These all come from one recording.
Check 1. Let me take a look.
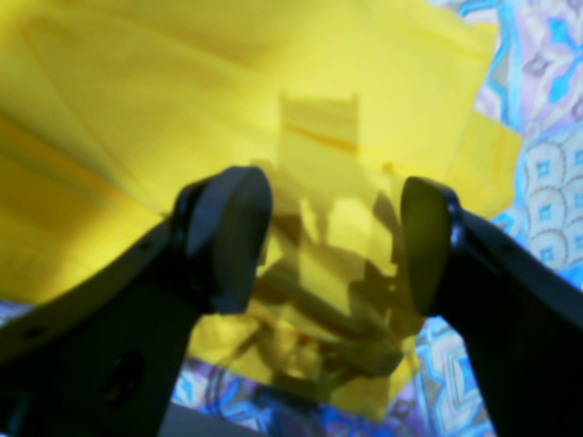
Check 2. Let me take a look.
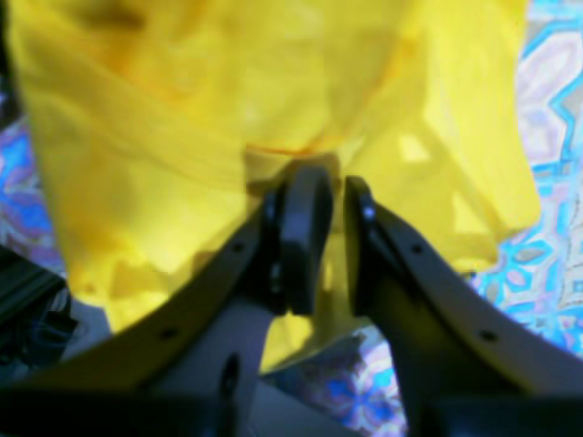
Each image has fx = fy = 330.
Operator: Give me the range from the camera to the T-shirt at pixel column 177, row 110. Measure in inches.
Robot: 5.7 inches
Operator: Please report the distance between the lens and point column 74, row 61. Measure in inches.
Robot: 5.4 inches
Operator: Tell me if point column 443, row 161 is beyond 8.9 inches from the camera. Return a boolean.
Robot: False
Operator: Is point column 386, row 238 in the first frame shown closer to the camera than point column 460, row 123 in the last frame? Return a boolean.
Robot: False
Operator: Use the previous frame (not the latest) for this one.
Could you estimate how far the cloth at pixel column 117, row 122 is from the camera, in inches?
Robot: 6.0 inches
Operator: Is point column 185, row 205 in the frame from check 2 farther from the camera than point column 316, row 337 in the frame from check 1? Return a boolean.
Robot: False
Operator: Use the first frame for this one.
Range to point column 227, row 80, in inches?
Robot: 6.2 inches
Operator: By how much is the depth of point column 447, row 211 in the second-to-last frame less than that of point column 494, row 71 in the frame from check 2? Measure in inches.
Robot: 2.6 inches
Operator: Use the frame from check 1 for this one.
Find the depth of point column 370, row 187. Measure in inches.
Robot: 6.8 inches
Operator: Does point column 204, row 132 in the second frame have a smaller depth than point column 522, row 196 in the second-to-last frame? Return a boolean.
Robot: True
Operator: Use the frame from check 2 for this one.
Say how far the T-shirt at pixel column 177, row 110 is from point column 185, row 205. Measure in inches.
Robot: 1.6 inches
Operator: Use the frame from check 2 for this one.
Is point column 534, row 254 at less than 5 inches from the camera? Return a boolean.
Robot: False
